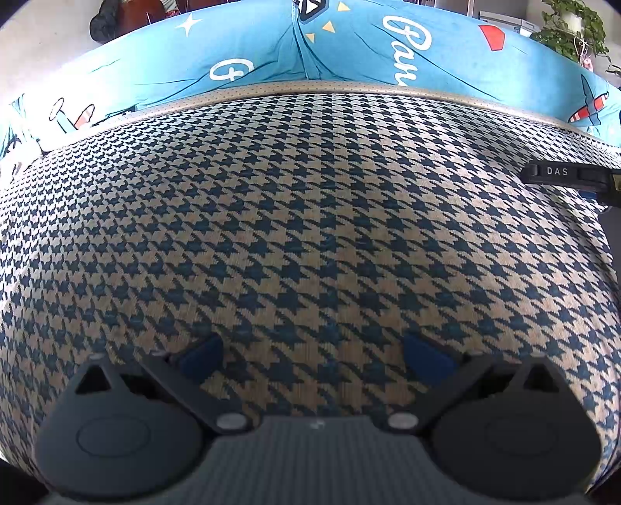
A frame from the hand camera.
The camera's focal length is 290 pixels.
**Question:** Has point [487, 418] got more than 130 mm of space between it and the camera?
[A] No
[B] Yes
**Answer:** A

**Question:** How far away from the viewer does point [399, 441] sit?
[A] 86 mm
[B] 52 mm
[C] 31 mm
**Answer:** B

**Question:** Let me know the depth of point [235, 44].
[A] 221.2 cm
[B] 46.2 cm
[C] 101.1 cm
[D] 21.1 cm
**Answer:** B

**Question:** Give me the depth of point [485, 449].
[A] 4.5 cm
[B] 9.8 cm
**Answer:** A

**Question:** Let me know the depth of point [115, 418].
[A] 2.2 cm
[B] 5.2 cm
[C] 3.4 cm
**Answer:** B

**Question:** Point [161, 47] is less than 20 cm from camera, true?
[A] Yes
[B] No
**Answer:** B

